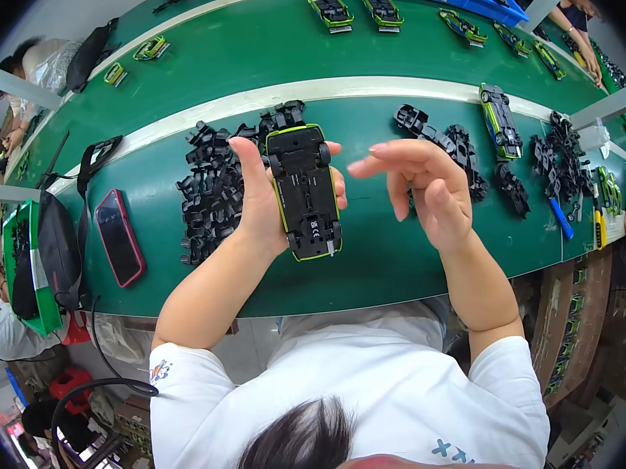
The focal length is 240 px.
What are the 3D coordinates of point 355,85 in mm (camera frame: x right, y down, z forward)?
(62, -220, 302)

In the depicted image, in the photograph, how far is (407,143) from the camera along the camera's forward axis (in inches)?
5.97

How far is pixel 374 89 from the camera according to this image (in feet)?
0.990

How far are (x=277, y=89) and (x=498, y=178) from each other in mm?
364

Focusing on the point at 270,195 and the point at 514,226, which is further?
the point at 514,226

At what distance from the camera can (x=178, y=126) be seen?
31.8cm

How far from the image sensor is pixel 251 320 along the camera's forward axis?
1048mm

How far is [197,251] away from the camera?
0.315 m

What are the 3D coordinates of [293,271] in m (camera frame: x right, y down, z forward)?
(-0.025, 0.048, 0.310)

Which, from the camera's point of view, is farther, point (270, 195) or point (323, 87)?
point (323, 87)

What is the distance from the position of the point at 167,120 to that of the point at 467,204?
0.438 metres

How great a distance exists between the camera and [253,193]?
199 mm

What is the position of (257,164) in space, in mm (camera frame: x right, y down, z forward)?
(-45, -57, 186)

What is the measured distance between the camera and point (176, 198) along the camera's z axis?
0.316m

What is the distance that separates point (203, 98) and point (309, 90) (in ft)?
0.587

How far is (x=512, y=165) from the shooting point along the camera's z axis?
285 millimetres

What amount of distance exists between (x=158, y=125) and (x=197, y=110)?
0.277ft

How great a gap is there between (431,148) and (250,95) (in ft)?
0.937

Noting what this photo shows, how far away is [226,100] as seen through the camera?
31.4cm

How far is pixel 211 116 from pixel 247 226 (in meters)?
0.221
